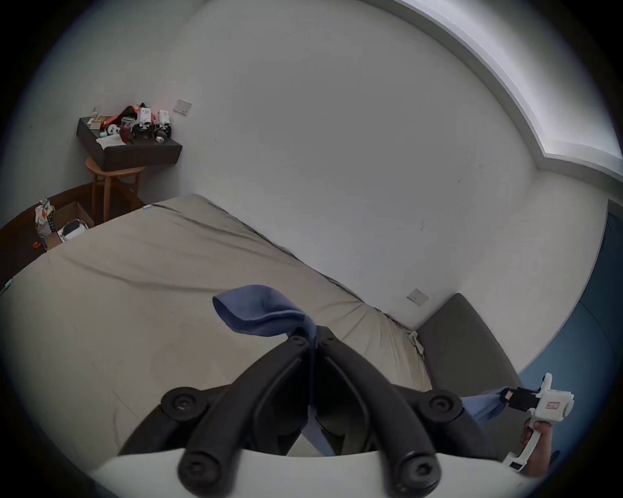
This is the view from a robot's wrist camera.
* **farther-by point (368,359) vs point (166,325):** 378 millimetres
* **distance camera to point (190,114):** 846 millimetres
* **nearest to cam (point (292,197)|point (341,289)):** point (292,197)
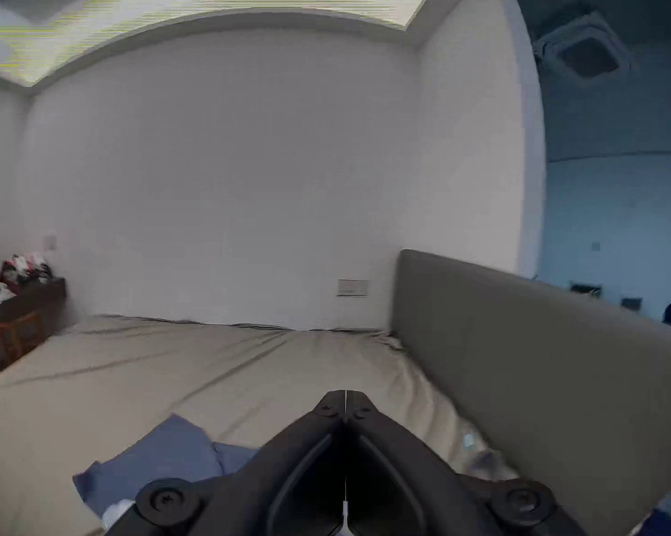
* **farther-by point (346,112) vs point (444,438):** 687 millimetres
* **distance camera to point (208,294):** 1348 millimetres
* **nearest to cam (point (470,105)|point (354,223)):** point (470,105)
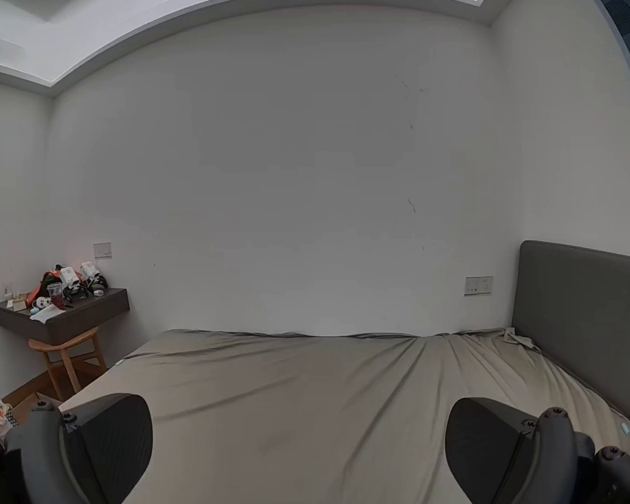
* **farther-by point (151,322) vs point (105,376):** 575 millimetres
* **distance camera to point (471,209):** 1173 millimetres
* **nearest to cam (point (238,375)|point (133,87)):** point (238,375)
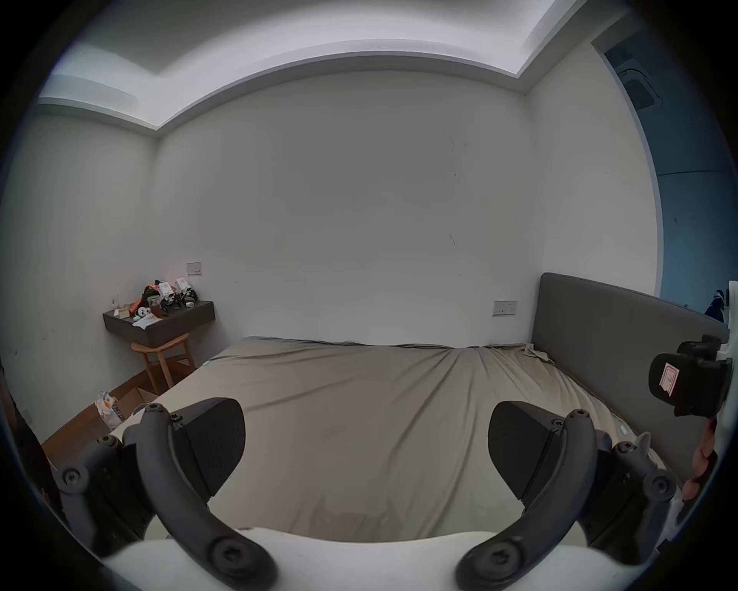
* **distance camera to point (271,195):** 1170 millimetres
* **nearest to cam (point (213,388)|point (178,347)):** point (213,388)
